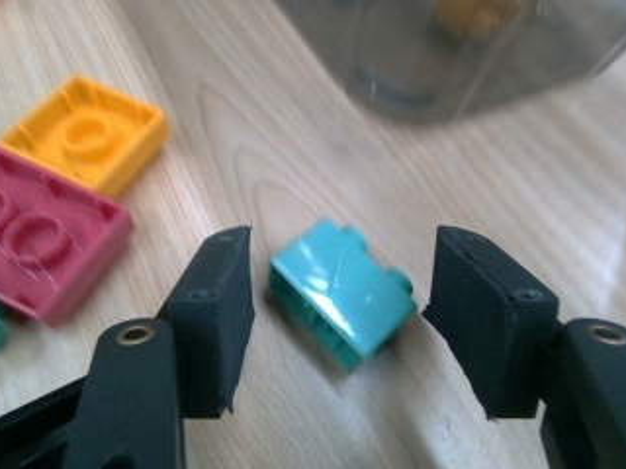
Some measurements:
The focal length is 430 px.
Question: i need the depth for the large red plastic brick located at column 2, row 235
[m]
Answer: about 0.102 m

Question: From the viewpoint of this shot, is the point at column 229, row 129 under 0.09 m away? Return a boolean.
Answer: false

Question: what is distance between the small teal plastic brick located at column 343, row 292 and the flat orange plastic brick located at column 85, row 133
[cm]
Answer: about 9.1 cm

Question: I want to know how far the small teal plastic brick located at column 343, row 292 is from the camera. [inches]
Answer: about 3.4 in

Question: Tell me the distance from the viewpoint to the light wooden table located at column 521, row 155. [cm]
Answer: about 15.0 cm

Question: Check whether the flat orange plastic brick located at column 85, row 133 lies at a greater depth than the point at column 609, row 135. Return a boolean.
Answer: false

